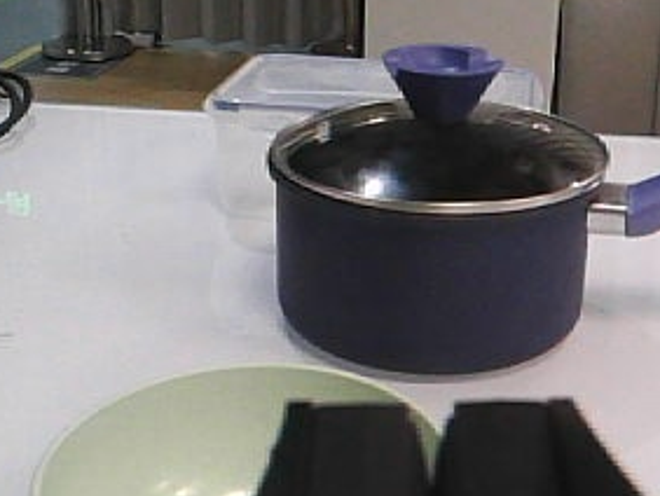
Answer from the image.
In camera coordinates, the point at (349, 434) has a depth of 107 mm.
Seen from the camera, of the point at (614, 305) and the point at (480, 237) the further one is the point at (614, 305).
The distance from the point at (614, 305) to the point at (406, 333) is 147 mm.
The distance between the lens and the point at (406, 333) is 543 mm.
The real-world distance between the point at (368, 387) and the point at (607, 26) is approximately 1189 mm.
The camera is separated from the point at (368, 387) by 475 mm.
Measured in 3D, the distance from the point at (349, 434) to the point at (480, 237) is 414 mm.
